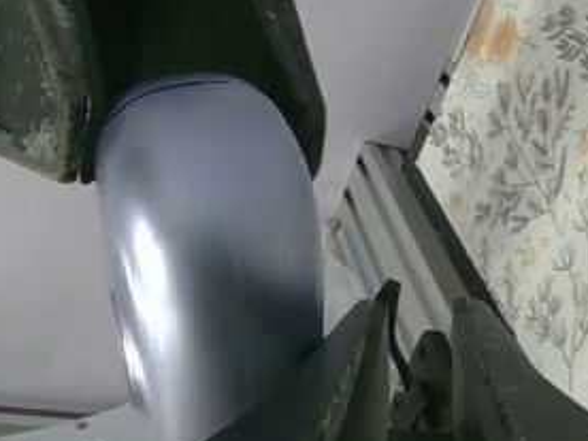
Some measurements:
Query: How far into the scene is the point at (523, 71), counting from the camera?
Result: About 0.494 meters from the camera.
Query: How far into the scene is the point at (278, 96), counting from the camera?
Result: About 0.147 meters from the camera.
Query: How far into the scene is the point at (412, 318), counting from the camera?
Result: About 0.559 meters from the camera.
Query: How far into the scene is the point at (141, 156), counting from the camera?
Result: About 0.132 meters from the camera.
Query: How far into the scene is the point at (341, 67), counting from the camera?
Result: About 0.672 meters from the camera.
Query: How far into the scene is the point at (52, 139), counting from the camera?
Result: About 0.134 meters from the camera.
